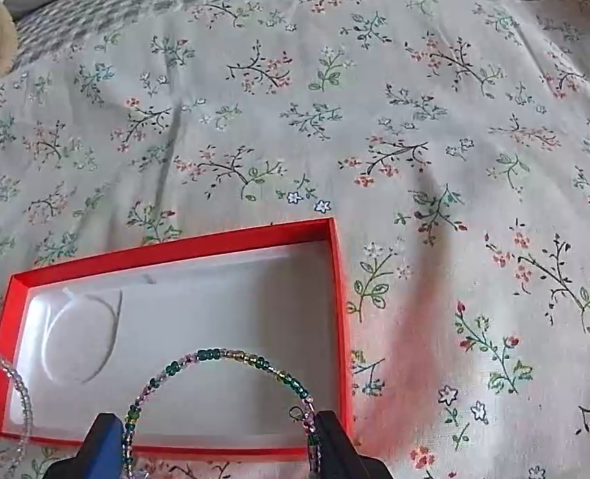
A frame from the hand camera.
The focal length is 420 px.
### I want to know how far the spot at x=556, y=219 is from the camera.
About 220 mm

### distance from camera to the spot at x=62, y=100?
About 360 mm

### how far apart the spot at x=404, y=226 and the spot at x=515, y=354
About 92 mm

